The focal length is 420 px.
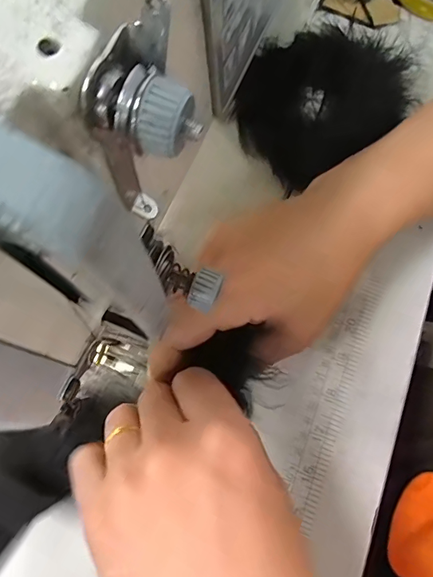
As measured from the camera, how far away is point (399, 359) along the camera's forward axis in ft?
0.94

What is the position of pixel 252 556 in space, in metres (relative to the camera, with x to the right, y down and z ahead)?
(0.013, 0.096, 0.153)

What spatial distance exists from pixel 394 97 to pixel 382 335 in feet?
0.60

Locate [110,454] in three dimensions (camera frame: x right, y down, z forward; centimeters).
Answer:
(-4.8, 7.6, 19.3)

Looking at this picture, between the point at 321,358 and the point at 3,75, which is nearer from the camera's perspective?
the point at 3,75

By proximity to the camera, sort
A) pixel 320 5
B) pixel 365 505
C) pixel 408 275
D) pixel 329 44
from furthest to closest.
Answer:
pixel 320 5 → pixel 329 44 → pixel 408 275 → pixel 365 505

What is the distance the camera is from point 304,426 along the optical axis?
274mm

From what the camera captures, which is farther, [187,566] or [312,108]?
[312,108]

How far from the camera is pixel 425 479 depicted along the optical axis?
42.1cm

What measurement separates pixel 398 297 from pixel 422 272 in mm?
24

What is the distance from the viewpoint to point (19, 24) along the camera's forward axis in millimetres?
81

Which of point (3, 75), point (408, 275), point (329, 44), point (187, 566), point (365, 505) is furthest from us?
point (329, 44)

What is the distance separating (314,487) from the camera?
264mm

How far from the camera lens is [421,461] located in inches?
16.95

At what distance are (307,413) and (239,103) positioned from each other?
0.23 metres

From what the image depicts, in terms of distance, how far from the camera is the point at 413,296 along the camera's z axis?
0.974ft

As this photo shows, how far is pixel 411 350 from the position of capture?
28.7 centimetres

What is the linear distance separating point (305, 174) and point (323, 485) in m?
0.21

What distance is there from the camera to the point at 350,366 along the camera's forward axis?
11.26 inches

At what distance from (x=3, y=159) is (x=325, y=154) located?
270mm

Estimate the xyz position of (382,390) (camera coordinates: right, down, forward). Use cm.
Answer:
(11.0, 6.7, 28.1)

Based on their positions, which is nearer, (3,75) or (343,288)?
(3,75)

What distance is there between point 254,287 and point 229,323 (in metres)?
0.02
